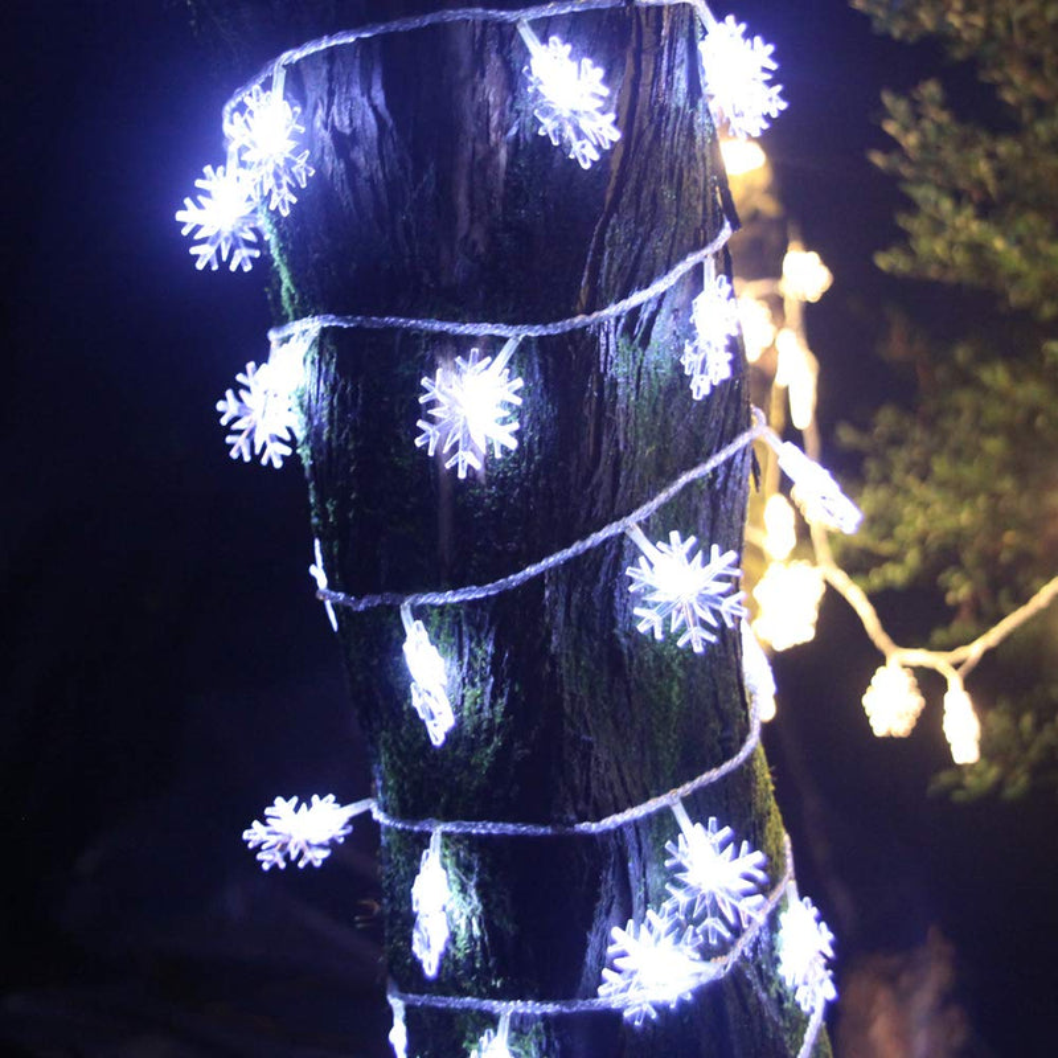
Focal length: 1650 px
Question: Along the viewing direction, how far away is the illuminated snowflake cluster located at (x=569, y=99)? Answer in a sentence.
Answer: The range from the camera to the illuminated snowflake cluster located at (x=569, y=99) is 55.6 centimetres.

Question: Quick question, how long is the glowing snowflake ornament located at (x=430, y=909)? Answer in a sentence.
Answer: A ruler laid along the glowing snowflake ornament located at (x=430, y=909) would read about 5.5 centimetres.

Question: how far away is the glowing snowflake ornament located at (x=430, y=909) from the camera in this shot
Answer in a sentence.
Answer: Measured from the camera, the glowing snowflake ornament located at (x=430, y=909) is 61.2 centimetres away.

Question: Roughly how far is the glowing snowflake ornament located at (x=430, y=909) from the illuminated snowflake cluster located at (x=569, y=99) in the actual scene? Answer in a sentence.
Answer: The distance from the glowing snowflake ornament located at (x=430, y=909) to the illuminated snowflake cluster located at (x=569, y=99) is 29.6 centimetres.

